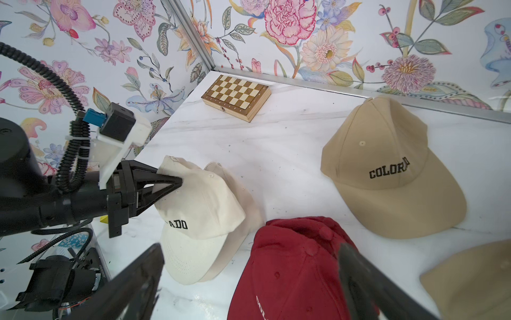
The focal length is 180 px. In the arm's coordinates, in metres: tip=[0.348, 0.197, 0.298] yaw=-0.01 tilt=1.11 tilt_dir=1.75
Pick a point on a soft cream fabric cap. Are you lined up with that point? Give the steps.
Soft cream fabric cap: pixel (199, 204)
Going straight down, the gripper lands at: (293, 274)
Offset right in the image ≈ -0.138 m
Offset up in the image ≈ 0.090 m
Image right, in the arm's axes = (cos(yaw), sin(yaw)) = (cos(-0.01), sin(-0.01)) = (1.000, -0.010)
Image up, in the arm's axes = (-sin(yaw), cos(yaw)) = (0.010, 1.000)
Move = offset right * image right + offset up * image up = -0.138 * (1.000, -0.010) + 0.090 * (0.010, 1.000) = (-0.137, 0.091) m
Goal = tip + move = (0.348, 0.197) + (-0.137, 0.091) = (0.211, 0.288) m
Distance to move = sqrt((-0.137)^2 + 0.091^2) = 0.164 m
Lined up (within 0.02 m)? 0.164 >= 0.02, so no
